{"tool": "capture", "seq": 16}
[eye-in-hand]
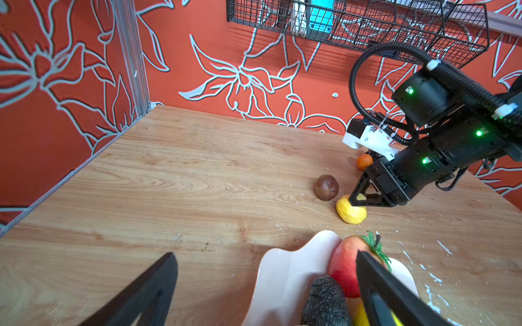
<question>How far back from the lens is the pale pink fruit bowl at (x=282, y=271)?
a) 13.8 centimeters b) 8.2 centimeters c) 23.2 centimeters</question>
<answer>c</answer>
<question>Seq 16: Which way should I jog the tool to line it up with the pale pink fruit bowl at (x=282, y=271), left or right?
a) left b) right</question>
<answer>b</answer>
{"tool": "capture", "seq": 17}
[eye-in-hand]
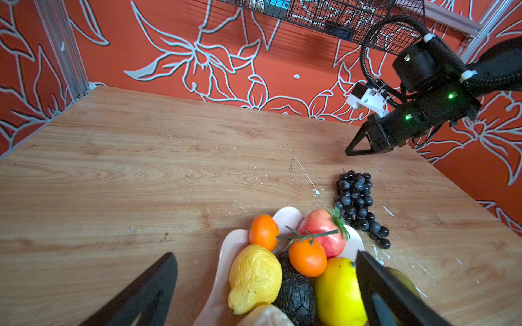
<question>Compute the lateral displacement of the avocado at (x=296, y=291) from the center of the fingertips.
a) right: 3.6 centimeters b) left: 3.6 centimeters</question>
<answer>a</answer>
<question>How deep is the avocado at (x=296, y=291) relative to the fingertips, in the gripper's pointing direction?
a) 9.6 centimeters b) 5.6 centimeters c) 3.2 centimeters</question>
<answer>b</answer>
